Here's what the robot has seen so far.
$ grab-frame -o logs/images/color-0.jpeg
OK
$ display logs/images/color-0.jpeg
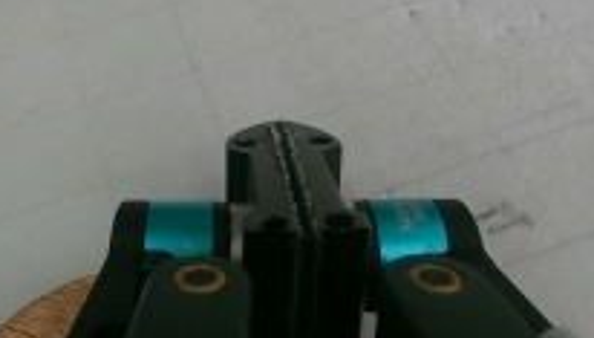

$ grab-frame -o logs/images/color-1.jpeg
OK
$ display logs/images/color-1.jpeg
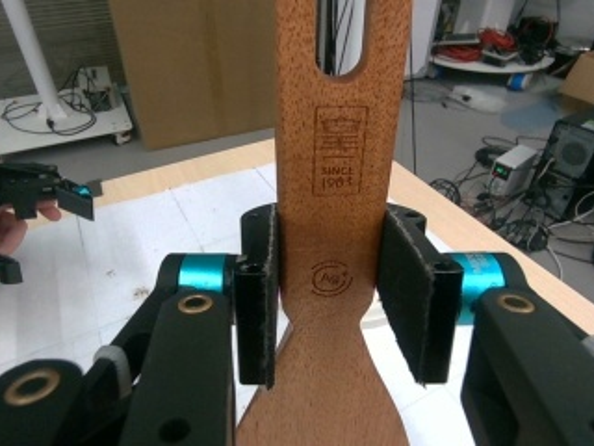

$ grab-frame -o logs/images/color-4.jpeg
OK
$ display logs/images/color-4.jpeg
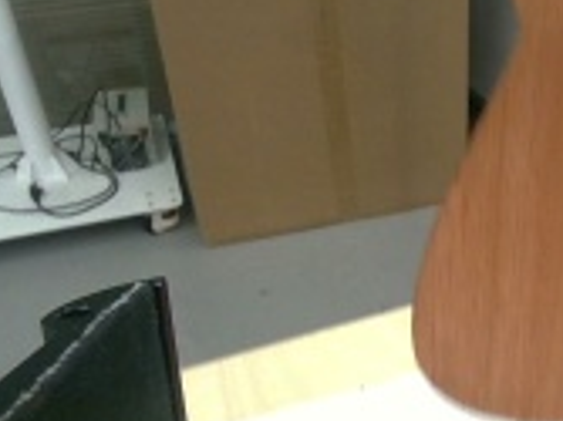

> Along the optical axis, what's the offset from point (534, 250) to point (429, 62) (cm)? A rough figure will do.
166 centimetres
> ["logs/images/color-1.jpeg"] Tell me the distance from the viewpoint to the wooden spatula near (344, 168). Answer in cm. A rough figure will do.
9 centimetres
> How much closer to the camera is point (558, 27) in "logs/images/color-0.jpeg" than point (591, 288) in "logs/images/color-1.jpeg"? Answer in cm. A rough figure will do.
117 centimetres
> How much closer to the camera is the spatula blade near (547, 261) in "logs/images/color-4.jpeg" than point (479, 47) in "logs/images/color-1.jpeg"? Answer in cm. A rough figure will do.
236 centimetres
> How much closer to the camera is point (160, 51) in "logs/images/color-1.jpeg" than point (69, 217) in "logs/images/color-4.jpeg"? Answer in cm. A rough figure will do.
31 centimetres
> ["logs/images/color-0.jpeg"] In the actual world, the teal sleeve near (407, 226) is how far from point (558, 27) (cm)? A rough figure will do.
7 centimetres
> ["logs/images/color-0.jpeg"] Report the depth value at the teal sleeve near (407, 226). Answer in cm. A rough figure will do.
8 centimetres
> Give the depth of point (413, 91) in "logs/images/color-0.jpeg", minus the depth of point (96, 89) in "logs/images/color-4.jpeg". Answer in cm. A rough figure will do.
-233 centimetres
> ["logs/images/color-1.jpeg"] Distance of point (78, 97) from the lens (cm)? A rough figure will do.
207 centimetres
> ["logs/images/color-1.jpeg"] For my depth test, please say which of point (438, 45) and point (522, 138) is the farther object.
point (438, 45)
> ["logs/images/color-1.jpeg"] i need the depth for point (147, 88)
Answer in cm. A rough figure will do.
174 centimetres
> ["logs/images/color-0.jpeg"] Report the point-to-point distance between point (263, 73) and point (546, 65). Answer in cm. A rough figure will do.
5 centimetres
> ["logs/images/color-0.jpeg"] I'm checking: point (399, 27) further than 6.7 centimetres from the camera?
yep
